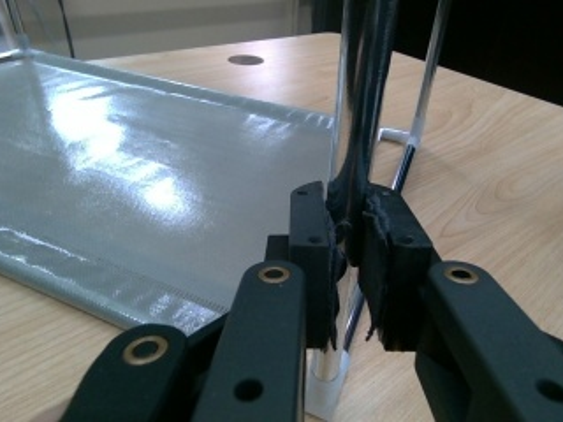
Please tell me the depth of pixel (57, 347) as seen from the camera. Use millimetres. Around 172 millimetres
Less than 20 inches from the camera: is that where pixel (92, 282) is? Yes
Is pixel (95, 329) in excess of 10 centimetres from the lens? Yes
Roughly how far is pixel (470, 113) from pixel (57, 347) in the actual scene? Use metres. Around 0.430 metres
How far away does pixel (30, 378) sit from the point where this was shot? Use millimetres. Around 160 millimetres
